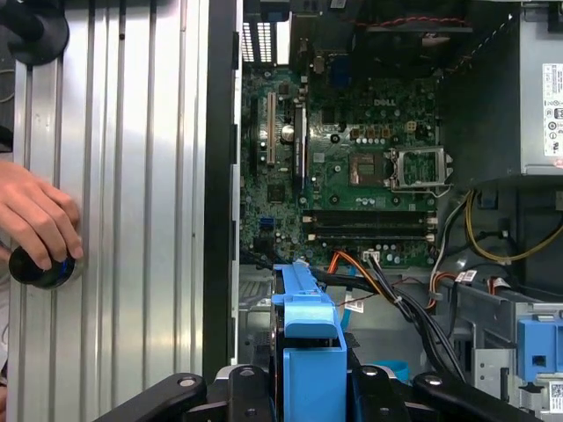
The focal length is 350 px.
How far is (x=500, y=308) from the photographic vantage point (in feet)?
0.980

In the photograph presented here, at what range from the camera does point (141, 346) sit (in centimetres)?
44.0

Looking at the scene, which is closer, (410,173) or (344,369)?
(344,369)

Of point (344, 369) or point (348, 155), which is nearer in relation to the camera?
point (344, 369)

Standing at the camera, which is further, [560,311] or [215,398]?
[560,311]

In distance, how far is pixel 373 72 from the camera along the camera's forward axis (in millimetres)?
369

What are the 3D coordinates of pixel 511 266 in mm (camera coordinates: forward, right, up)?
(410, 276, -62)

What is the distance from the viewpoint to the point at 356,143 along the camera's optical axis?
42.7cm

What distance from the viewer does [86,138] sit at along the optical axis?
44.8cm

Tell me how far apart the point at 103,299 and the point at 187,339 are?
119mm

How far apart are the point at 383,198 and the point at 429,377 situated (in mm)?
331

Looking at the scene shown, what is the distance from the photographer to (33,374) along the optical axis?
0.435 m

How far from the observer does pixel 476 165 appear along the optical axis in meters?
0.351

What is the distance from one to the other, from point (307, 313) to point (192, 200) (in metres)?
0.348

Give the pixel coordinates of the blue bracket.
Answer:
[308,338]

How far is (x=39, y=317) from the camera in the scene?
439 millimetres

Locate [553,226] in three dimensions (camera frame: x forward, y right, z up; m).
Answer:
(0.372, 0.296, -0.012)

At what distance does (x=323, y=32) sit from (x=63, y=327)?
465mm
